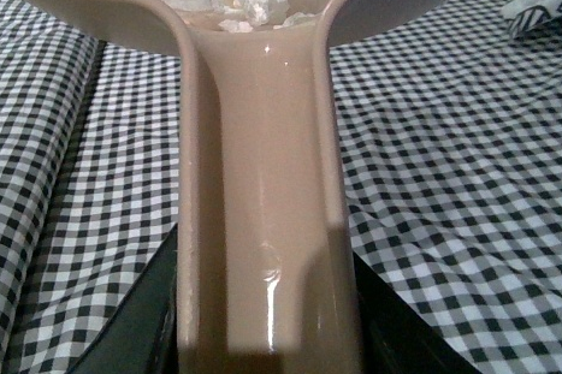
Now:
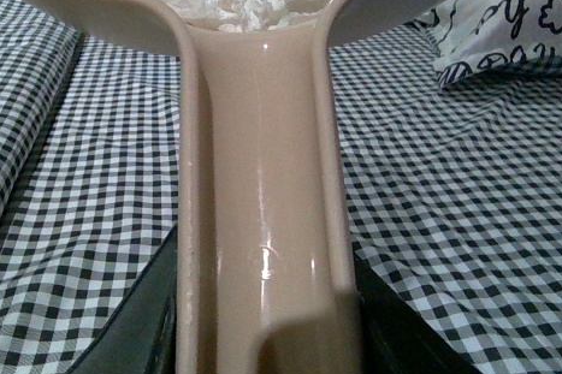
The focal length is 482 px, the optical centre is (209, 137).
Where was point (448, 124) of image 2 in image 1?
[526, 81]
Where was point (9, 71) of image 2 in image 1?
[35, 64]
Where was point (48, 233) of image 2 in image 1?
[94, 243]
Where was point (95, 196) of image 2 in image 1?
[140, 197]
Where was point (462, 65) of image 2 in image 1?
[539, 10]
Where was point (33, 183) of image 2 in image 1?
[72, 186]
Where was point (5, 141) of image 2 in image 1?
[38, 145]
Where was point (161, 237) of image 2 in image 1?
hidden
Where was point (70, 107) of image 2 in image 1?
[103, 95]
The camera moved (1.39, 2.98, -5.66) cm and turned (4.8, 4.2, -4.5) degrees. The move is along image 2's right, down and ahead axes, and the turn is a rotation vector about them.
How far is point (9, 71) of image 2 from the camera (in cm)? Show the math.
Match in image 1: (35, 64)
Lens distortion: small
With the camera's turn undone = (35, 64) rotated by (-4.8, -4.2, 4.5) degrees = (1, 88)
Shift in y = 88 - 71 = 17 px
Pixels from centre = 88 - 137 = -49 px
Depth = (focal length * move down - pixels from centre * move ahead) / shift = (482 * 2.98 - (-49) * (-5.66)) / 17 = (1436.36 - 277.34) / 17 = 1159.02 / 17 = 68.2 cm
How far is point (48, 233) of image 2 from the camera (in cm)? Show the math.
Match in image 1: (94, 243)
Lens distortion: small
With the camera's turn undone = (94, 243) rotated by (-4.8, -4.2, 4.5) degrees = (43, 278)
Shift in y = 278 - 233 = 45 px
Pixels from centre = 278 - 137 = 141 px
Depth = (focal length * move down - pixels from centre * move ahead) / shift = (482 * 2.98 - 141 * (-5.66)) / 45 = (1436.36 - (-798.06)) / 45 = 2234.42 / 45 = 49.7 cm
